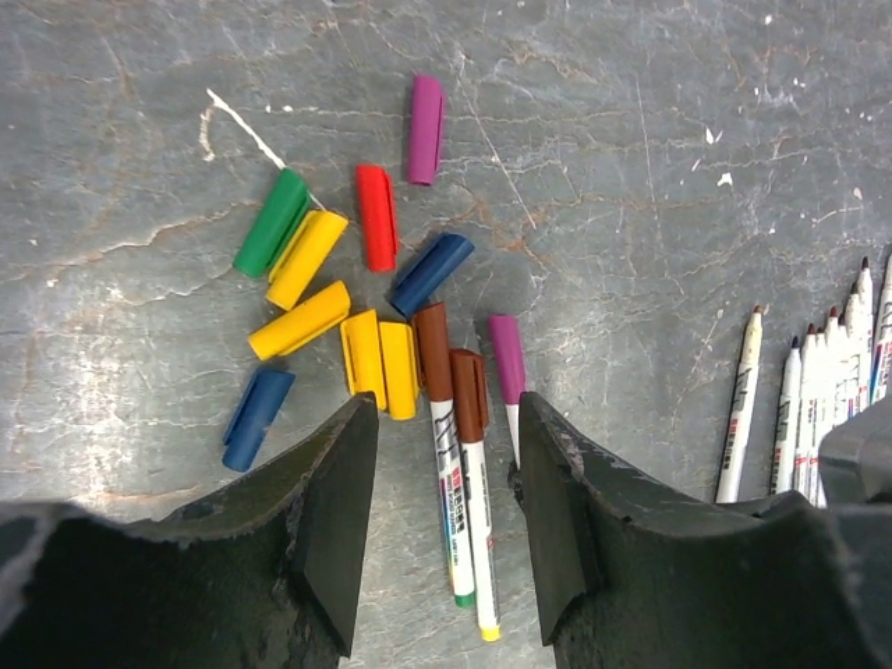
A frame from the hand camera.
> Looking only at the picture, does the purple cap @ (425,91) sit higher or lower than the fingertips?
Higher.
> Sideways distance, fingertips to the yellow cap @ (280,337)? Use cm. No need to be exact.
6 cm to the left.
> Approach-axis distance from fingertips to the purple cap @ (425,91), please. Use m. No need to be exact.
0.13 m.
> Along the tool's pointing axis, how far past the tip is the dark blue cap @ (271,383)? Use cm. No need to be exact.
4 cm.
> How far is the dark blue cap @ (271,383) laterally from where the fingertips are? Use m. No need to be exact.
0.07 m to the left.
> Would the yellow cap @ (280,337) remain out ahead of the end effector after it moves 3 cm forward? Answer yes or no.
Yes.
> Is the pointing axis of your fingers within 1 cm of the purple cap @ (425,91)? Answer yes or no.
No.
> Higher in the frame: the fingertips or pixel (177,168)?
Pixel (177,168).
